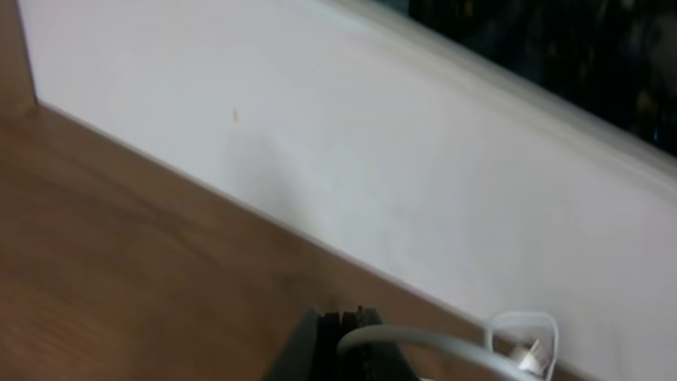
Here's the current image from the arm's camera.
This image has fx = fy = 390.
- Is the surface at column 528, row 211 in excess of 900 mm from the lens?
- No.
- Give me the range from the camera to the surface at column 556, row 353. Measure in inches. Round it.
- Approx. 27 in.
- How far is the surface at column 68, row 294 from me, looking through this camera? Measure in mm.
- Approx. 475 mm.
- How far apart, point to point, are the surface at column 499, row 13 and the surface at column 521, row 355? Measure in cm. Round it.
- Approx. 55 cm.
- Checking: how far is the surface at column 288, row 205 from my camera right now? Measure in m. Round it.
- Approx. 0.64 m.
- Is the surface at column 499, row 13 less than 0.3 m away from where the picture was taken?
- No.
